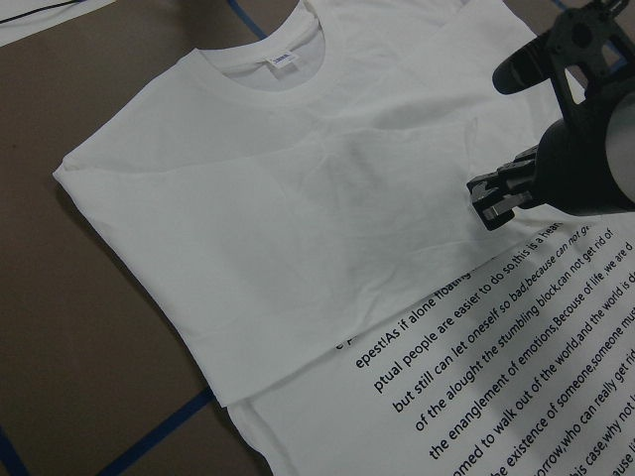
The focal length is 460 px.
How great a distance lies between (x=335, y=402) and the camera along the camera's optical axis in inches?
14.25

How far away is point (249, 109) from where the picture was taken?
1.551 feet

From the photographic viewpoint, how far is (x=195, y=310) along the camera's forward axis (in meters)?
0.37

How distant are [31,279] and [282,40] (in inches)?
13.94

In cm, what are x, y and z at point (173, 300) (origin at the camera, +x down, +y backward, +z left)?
(4.9, -37.6, 11.8)

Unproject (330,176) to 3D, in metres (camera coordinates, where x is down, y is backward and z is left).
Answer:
(-0.063, -0.451, -0.013)

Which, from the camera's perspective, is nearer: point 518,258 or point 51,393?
point 51,393

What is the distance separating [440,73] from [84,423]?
495mm

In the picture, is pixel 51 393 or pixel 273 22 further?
pixel 273 22

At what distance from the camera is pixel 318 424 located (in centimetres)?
35.3

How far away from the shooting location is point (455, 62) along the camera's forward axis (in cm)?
55.0

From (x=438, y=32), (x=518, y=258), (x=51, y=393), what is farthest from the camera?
(x=438, y=32)

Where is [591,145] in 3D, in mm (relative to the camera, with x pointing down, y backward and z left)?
(-59, -286, -170)

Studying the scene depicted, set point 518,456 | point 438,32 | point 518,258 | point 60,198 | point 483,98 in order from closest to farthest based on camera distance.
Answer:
point 518,456 → point 60,198 → point 518,258 → point 483,98 → point 438,32

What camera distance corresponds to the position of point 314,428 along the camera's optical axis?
351mm

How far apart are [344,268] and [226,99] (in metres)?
0.21

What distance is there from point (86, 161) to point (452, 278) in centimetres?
35.0

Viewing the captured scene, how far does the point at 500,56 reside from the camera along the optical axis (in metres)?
0.56

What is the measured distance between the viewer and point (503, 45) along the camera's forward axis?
560 mm

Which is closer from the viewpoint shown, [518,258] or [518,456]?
[518,456]

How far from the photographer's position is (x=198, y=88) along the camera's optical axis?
1.552 ft

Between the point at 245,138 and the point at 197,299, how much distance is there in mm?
171

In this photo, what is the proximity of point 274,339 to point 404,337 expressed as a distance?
110 millimetres
